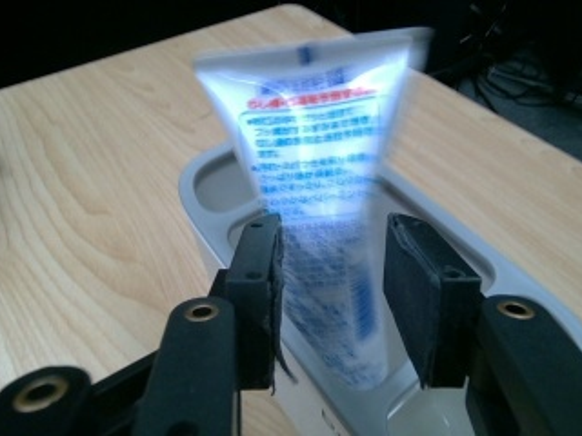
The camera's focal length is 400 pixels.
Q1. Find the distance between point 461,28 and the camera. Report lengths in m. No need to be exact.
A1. Roughly 1.49 meters.

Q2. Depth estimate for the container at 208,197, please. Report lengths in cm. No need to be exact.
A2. Its depth is about 15 centimeters.

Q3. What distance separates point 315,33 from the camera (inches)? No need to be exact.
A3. I'd estimate 19 inches.

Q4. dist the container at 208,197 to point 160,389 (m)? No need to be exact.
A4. About 0.11 meters.

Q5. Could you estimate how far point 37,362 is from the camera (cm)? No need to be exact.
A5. Looks like 22 centimeters.

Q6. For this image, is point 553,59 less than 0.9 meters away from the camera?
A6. no

